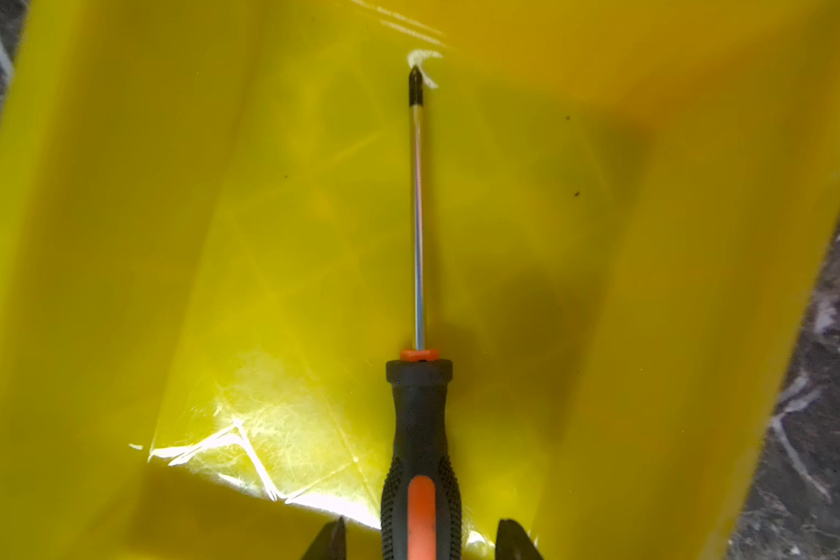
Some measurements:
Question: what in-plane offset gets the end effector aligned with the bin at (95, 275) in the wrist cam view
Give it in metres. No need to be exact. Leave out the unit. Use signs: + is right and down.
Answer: -0.08, -0.06

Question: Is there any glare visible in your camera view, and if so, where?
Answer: Yes, mainly at the lower left

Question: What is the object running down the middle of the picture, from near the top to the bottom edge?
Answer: A screwdriver

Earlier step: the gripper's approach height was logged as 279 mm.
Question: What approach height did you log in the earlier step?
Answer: 279 mm

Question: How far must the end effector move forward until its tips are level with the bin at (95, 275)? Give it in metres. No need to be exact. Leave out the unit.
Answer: 0.03

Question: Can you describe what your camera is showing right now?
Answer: A screwdriver with a black and orange handle lies in a shiny yellow tray on a dark marbled surface, with the tips of two dark gripper fingers at the bottom edge.

